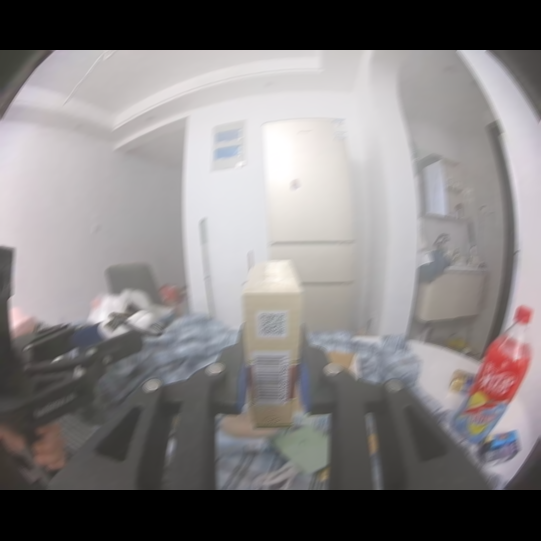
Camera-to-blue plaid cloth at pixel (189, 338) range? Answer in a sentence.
The depth is 518 mm.
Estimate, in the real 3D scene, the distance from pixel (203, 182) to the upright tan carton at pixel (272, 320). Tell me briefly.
Roughly 2004 mm in a straight line.
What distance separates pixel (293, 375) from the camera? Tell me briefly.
85 mm.
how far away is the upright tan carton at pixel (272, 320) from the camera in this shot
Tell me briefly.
78 mm or so.
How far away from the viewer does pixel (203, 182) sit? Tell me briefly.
1758 mm or so.
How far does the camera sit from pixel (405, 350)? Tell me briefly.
Estimated at 423 mm.
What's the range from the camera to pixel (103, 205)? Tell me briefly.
1888 mm or so.
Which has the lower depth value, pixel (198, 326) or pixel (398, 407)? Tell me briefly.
Closer: pixel (398, 407)
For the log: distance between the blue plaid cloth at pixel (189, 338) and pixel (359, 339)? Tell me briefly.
469 mm or so.
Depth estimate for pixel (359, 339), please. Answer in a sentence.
The camera is 525 mm from pixel (359, 339).
